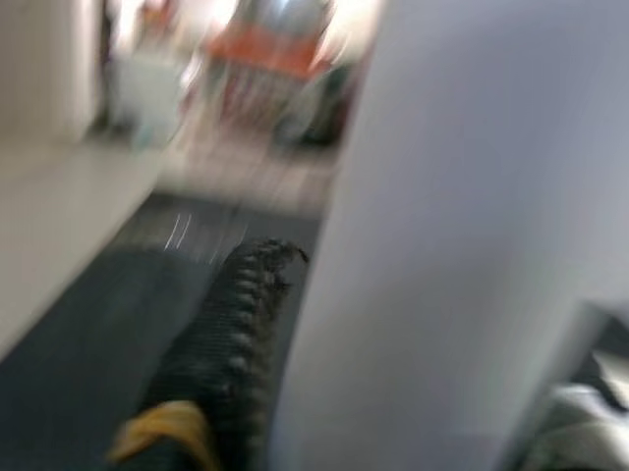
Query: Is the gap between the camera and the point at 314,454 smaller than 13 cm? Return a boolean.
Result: true
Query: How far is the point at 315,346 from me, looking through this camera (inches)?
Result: 2.6
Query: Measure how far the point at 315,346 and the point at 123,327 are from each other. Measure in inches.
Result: 12.7
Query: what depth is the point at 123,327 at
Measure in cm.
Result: 33.7
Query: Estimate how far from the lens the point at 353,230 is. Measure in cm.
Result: 6.1
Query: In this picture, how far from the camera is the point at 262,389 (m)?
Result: 0.067
